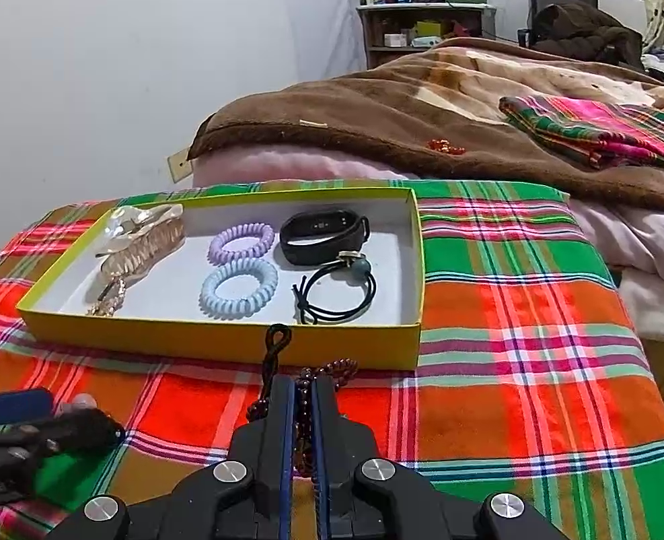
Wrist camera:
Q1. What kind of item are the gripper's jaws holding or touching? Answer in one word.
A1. Beads

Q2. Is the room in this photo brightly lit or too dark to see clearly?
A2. Brightly lit

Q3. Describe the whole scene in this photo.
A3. A shallow yellow box with a white inside sits on a colourful plaid cloth, holding hair ties, bracelets and other small accessories. Black gripper jaws reach in from the bottom edge. Behind the box there is a bed with a brown blanket, a folded plaid cloth, and a shelf against the far wall.

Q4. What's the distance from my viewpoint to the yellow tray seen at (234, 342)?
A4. 21.3 centimeters

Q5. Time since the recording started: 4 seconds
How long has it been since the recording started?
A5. 4 seconds

